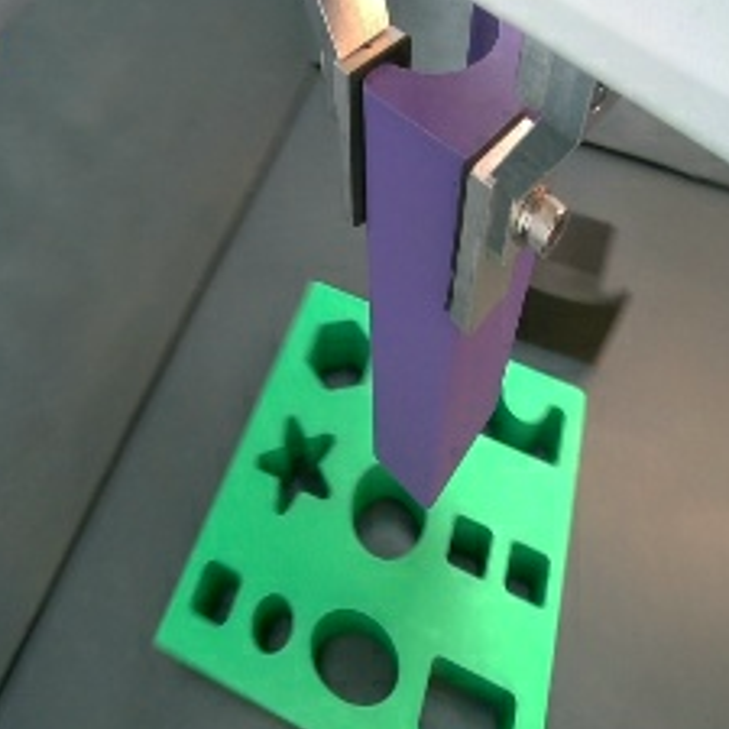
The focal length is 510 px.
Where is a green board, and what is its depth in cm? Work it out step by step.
Pixel: (309, 562)
Edges: (229, 475), (559, 611)
Size in pixels = √((559 - 229)² + (611 - 475)²) = 357 px
Real size ≈ 22.9 cm
Depth = focal length × real size / size in pixels = 510 × 22.9 / 357 = 32.7 cm
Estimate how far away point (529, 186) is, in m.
0.110
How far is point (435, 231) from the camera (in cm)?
13.6
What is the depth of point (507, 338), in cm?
21.2
